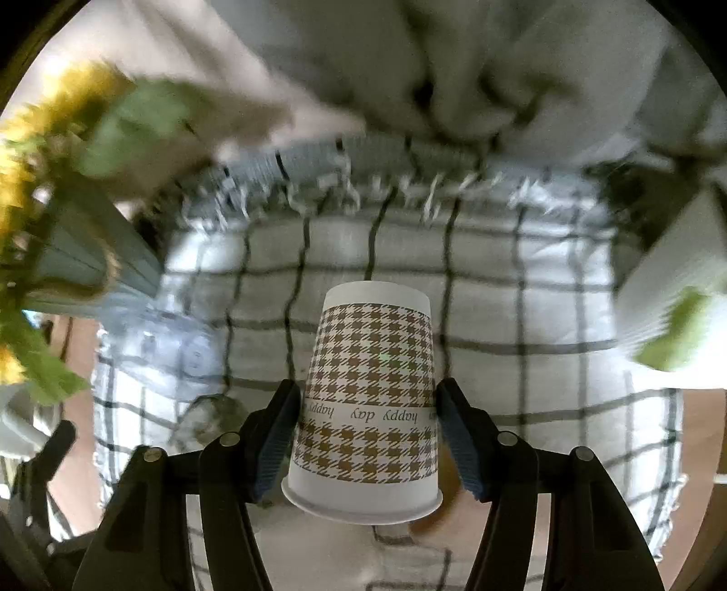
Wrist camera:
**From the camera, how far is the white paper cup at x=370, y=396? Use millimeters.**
Approximately 96 millimeters.

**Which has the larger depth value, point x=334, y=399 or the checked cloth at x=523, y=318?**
The checked cloth at x=523, y=318.

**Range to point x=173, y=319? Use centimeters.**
Approximately 21.6 centimeters.

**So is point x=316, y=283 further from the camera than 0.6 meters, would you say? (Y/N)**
N.

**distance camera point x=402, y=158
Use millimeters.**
Approximately 219 millimeters.

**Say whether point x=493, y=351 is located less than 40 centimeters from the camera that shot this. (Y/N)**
Y.

